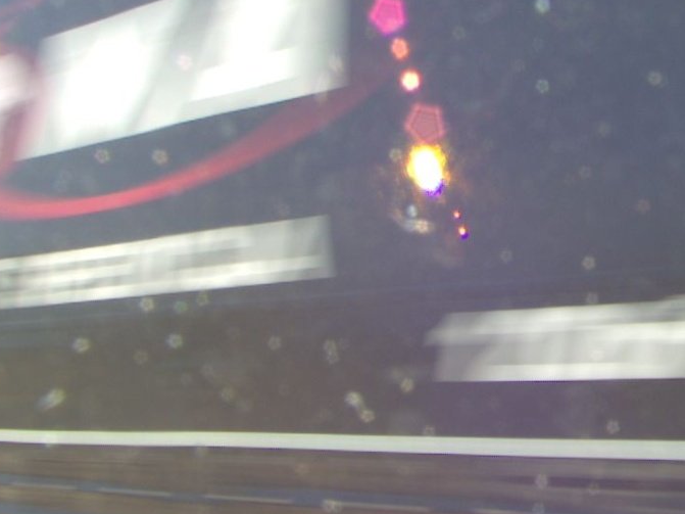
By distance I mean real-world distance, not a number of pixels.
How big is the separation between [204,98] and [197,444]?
125 centimetres

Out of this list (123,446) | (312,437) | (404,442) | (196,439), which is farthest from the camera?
(123,446)

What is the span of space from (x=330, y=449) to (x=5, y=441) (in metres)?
1.91

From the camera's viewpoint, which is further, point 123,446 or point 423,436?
point 123,446

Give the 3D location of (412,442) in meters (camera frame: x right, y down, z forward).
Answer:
(0.23, 0.57, 3.17)

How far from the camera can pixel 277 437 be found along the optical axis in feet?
11.7

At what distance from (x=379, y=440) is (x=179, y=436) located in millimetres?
989

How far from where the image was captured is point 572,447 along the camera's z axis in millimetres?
2779

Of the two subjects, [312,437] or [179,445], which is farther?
[179,445]

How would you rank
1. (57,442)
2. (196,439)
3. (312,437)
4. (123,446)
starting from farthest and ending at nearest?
(57,442) > (123,446) > (196,439) > (312,437)

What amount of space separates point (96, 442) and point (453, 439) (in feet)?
5.78

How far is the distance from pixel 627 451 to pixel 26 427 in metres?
2.86

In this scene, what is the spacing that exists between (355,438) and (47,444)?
169 centimetres

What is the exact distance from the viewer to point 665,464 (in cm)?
257

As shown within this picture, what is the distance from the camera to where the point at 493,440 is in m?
2.97

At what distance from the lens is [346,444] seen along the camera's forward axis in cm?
335

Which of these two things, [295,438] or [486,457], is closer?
[486,457]

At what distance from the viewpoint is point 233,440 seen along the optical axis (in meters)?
3.72

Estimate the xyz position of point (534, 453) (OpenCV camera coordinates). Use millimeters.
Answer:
(561, 552, 2852)

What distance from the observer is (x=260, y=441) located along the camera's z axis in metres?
3.62

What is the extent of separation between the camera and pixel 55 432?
4406 mm

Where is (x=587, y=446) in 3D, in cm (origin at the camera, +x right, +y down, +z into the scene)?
(69, 51, 274)

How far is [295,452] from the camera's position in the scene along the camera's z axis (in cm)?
351
